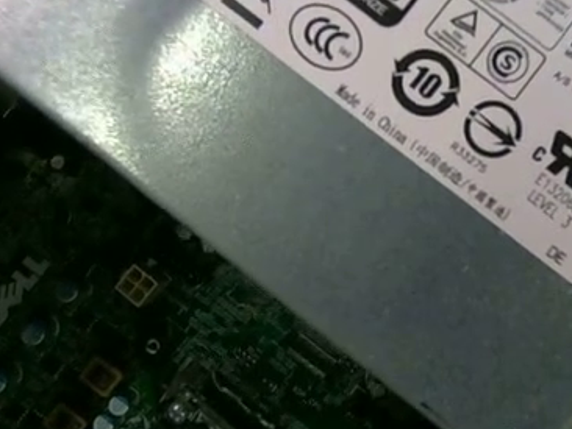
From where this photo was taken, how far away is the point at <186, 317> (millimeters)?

~207 millimeters

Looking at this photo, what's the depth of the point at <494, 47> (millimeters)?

~61 millimeters

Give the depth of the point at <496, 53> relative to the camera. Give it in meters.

~0.061 meters

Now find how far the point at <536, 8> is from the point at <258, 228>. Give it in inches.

~1.4 inches

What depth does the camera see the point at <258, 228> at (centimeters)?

~6.3 centimeters

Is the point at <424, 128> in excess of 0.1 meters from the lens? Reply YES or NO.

NO

